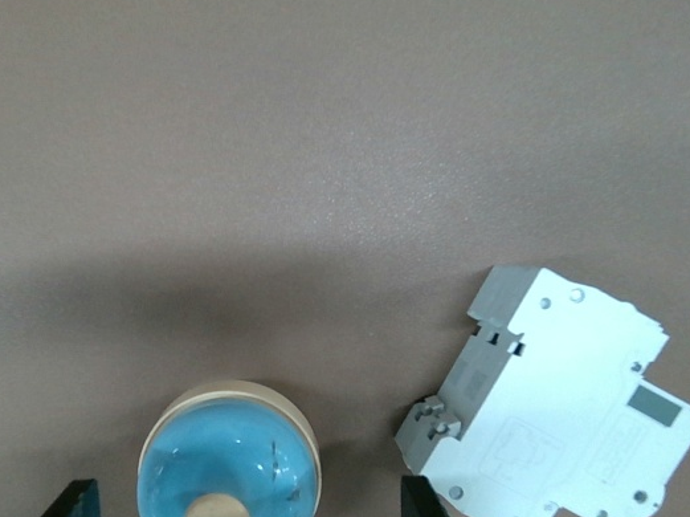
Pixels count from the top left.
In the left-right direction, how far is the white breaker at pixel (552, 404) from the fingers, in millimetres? Right by 89 mm
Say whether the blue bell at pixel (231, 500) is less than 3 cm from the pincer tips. Yes
